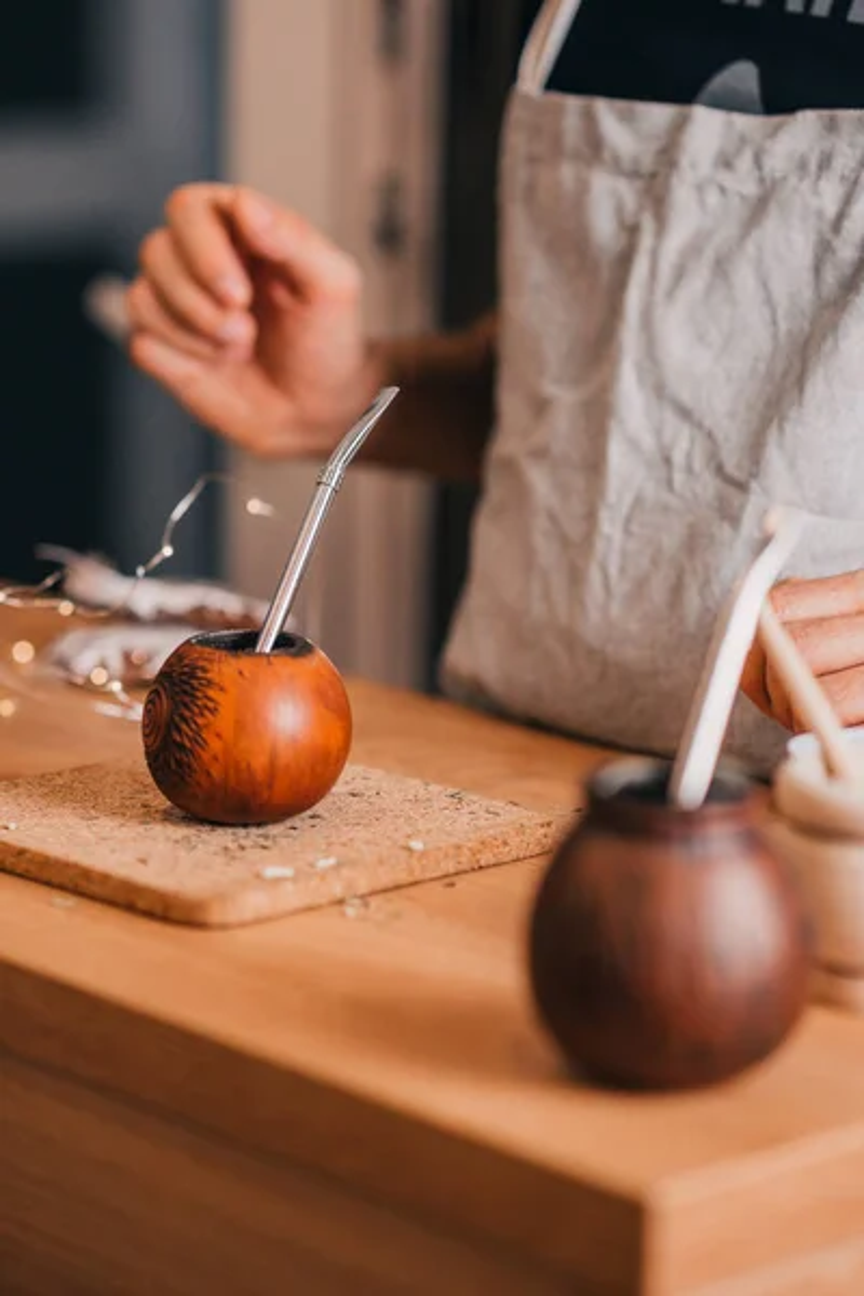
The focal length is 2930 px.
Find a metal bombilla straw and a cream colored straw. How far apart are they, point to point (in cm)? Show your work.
Metal bombilla straw: pixel (318, 519), depth ~ 116.4 cm
Cream colored straw: pixel (729, 664), depth ~ 97.5 cm
Difference in the image plane ~ 15.5 cm
Depth difference = 116.4 - 97.5 = 18.9 cm
Total distance = sqrt(difference in the image plane**2 + depth difference**2) = sqrt(15.5**2 + 18.9**2) = 24.4 cm
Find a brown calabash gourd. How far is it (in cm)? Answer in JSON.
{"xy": [668, 936], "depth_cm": 88.6}
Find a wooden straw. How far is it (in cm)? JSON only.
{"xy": [806, 696], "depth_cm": 98.1}
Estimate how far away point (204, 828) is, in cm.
114.5
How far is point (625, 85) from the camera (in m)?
1.431
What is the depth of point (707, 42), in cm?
140.3
